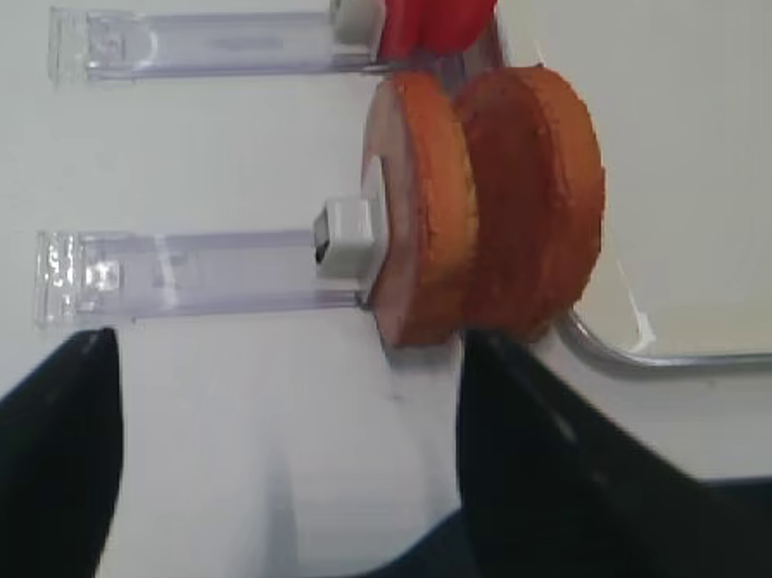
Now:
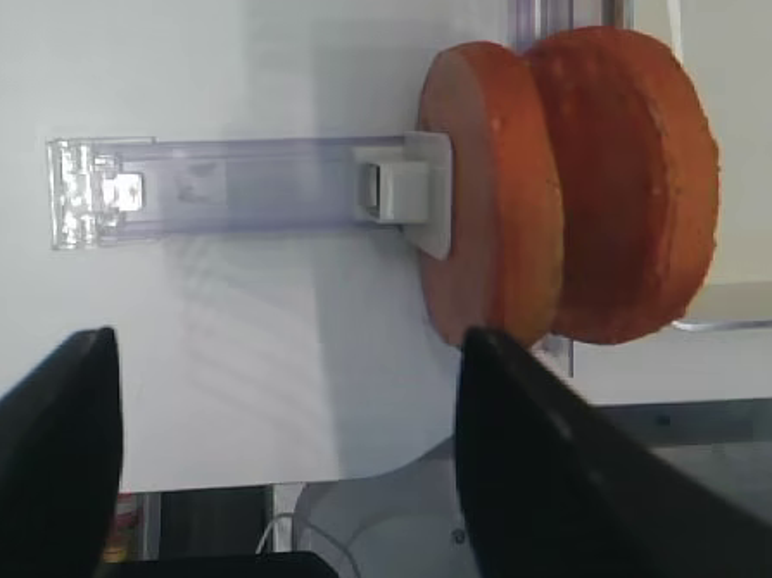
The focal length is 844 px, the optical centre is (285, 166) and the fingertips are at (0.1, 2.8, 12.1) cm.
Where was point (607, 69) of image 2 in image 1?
[506, 94]
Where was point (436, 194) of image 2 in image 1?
[375, 217]
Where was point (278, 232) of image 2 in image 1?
[247, 313]
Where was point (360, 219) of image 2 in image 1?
[320, 291]
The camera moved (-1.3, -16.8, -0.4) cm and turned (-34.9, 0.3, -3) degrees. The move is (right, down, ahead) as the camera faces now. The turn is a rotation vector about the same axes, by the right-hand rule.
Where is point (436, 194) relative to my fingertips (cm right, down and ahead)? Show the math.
Match in image 1: (375, 217)
Lens distortion: small
Corrected for the turn = (375, 217) rotated by (34.9, -0.3, 3) degrees = (397, -344)
Parallax in y = -344 - 194 = -538 px
Pixels from centre = -344 - 166 = -510 px
Depth = (focal length * move down - pixels from centre * move ahead) / parallax = (844 * (-16.8) - (-510) * (-0.4)) / (-538) = (-14179.2 - 204) / (-538) = -14383.2 / (-538) = 26.7 cm
Right of the camera = (x - centre x) * depth / focal length = (436 - 285) * 26.7 / 844 = 4.8 cm
Down from the camera = (y - centre y) * depth / focal length = (194 - 166) * 26.7 / 844 = 0.9 cm
From the fingertips = (right, down, depth) - fingertips = (4.8, 0.9, 26.7) - (0.1, 2.8, 12.1) = (4.7, -1.9, 14.6) cm
If I closed now, would that point be between the fingertips? no
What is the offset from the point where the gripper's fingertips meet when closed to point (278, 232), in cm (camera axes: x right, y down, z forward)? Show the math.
Match in image 1: (247, 313)
Lens distortion: small
Corrected for the turn = (247, 313) rotated by (34.9, -0.3, 3) degrees = (245, -230)
Parallax in y = -230 - 232 = -462 px
Pixels from centre = -230 - 166 = -396 px
Depth = (focal length * move down - pixels from centre * move ahead) / parallax = (844 * (-16.8) - (-396) * (-0.4)) / (-462) = (-14179.2 - 158.4) / (-462) = -14337.6 / (-462) = 31.0 cm
Right of the camera = (x - centre x) * depth / focal length = (278 - 285) * 31.0 / 844 = -0.3 cm
Down from the camera = (y - centre y) * depth / focal length = (232 - 166) * 31.0 / 844 = 2.4 cm
From the fingertips = (right, down, depth) - fingertips = (-0.3, 2.4, 31.0) - (0.1, 2.8, 12.1) = (-0.4, -0.4, 18.9) cm
If I closed now, would that point be between the fingertips? no
